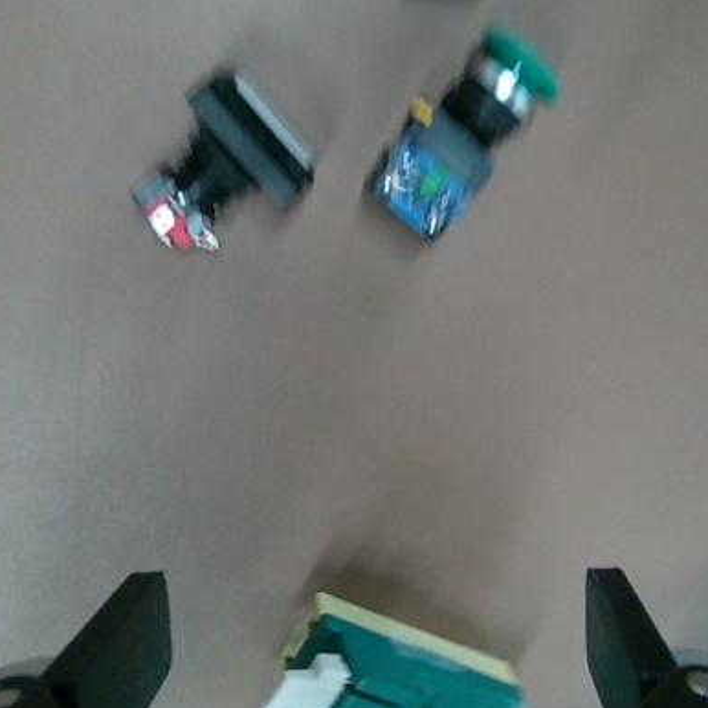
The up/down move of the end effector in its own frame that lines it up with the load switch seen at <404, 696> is 13 cm down.
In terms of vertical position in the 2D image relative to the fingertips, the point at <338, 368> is further up.
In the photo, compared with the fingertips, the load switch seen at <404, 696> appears lower.
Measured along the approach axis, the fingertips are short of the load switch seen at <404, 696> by 14 cm.
